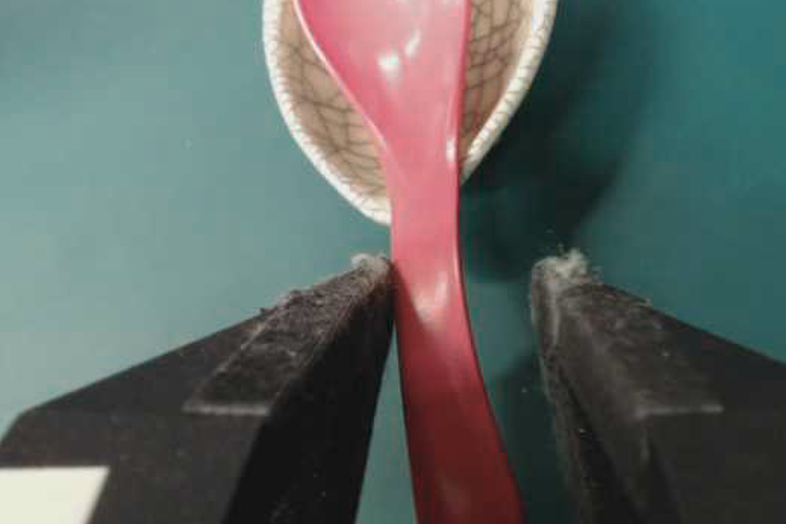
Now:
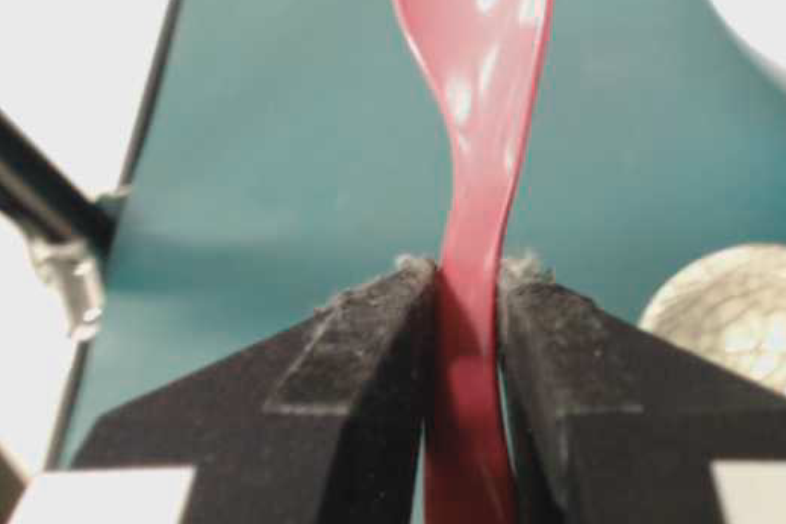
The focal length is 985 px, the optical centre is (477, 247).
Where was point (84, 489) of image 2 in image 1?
on the gripper
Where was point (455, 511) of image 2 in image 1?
moved
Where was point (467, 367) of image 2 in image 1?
moved
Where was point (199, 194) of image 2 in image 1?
out of view
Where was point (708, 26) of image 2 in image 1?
out of view
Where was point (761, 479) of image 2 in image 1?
on the gripper
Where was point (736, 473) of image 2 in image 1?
on the gripper
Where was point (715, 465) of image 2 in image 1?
on the gripper
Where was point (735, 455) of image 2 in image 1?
on the gripper
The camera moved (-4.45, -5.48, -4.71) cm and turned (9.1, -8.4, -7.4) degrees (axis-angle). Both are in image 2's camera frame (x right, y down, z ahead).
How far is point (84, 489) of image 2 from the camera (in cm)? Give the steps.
In image 1: it moves with the camera, so can't triangulate
Depth ≈ 7.7 cm
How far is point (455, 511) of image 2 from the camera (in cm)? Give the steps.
In image 1: it moved, so can't triangulate
Depth ≈ 15.0 cm
